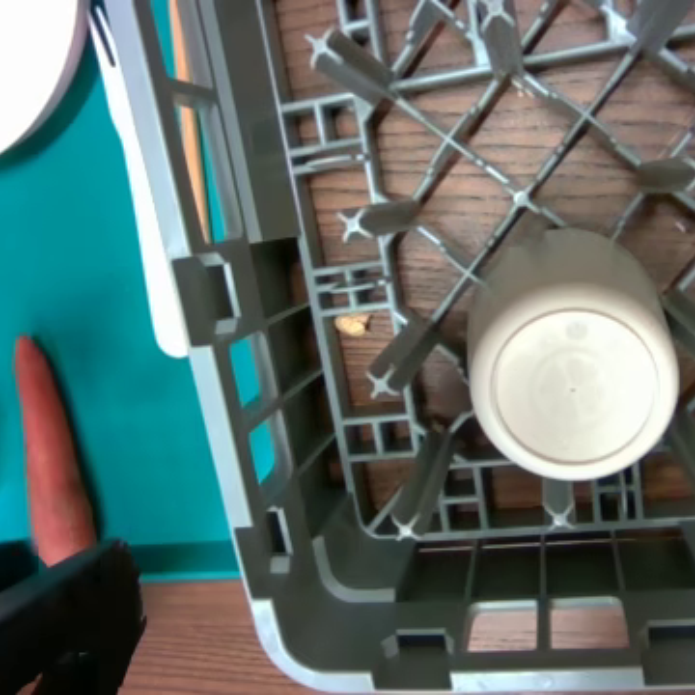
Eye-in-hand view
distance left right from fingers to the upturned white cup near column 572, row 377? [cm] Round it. right 4 cm
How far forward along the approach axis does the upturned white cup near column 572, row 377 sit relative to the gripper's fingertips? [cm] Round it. 8 cm
